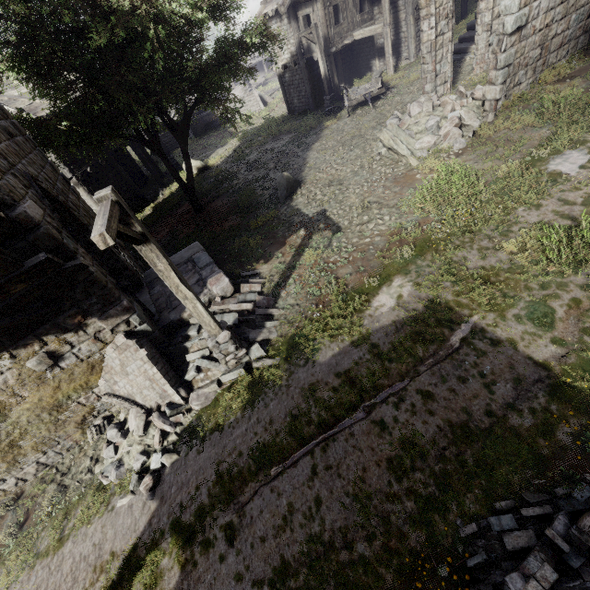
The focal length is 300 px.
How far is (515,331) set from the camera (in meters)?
5.36

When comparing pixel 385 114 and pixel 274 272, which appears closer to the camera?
pixel 274 272

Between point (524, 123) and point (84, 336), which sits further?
point (524, 123)

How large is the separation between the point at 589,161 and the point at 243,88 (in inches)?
1312

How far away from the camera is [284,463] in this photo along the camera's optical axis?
18.1ft

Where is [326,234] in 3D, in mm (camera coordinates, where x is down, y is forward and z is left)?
(-1986, 9703, -1046)

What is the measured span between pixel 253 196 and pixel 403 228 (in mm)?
7793

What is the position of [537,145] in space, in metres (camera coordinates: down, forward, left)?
(-4.23, 8.33, -6.86)

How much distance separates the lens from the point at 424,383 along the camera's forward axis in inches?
214

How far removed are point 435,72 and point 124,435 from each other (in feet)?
53.8

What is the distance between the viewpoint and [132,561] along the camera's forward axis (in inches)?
212

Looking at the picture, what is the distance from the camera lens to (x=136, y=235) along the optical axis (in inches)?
187

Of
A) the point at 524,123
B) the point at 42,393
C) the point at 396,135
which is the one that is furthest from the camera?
the point at 396,135

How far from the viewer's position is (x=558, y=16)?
9234 mm

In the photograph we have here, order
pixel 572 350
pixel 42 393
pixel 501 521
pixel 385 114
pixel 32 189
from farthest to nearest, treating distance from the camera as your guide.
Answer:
pixel 385 114
pixel 42 393
pixel 32 189
pixel 572 350
pixel 501 521

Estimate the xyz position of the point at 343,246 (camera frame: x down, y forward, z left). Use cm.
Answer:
(-147, 898, -147)

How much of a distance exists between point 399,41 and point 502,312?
72.2 ft

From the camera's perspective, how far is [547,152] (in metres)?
7.90

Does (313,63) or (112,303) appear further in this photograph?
(313,63)

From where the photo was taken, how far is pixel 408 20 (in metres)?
18.2

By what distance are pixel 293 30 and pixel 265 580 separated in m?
25.5

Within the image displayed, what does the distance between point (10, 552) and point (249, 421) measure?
6.20 meters

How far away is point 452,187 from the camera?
848 cm
